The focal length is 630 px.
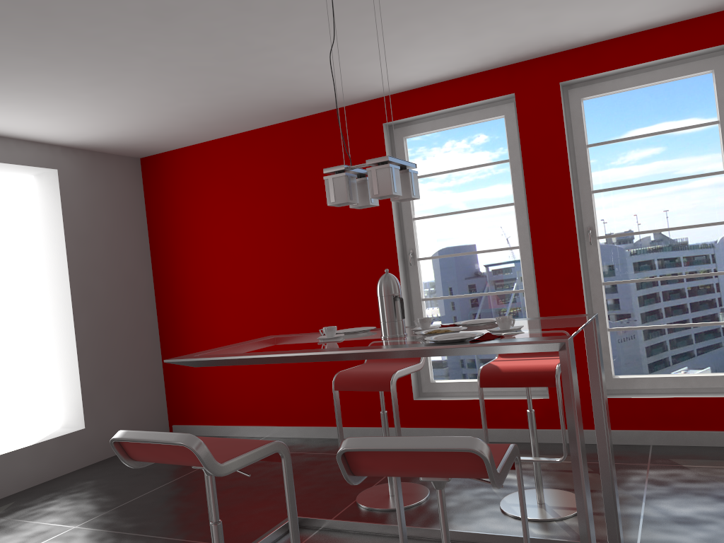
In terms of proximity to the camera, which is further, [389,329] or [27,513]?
[27,513]

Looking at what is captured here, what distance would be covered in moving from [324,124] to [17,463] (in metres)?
3.39

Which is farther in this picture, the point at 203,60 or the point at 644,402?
the point at 644,402

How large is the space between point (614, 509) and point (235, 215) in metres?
3.82

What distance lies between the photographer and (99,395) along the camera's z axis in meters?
5.20

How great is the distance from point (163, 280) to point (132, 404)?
1.14m

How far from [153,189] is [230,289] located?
1266 mm

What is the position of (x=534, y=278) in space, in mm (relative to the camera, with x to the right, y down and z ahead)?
(1206, 47, 4392)

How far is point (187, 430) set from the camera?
5.73m

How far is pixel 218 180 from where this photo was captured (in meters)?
5.47

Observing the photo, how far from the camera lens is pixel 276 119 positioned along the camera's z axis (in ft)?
16.5

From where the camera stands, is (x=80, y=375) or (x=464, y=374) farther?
(x=80, y=375)

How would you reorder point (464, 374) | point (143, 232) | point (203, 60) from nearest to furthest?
1. point (203, 60)
2. point (464, 374)
3. point (143, 232)

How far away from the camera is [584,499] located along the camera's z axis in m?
1.96

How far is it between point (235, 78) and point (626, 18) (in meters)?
2.39

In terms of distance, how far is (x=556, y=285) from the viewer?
4218mm

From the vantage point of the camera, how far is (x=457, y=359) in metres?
4.69

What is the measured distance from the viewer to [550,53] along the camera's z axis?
13.6 ft

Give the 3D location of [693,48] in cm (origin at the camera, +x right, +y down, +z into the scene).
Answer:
(201, -135, 380)

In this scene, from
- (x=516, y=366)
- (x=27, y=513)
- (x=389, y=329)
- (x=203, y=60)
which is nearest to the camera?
(x=389, y=329)

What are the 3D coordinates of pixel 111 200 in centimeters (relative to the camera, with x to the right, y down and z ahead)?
(-221, -63, 552)

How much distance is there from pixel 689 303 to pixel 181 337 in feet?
13.6

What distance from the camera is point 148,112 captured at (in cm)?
446
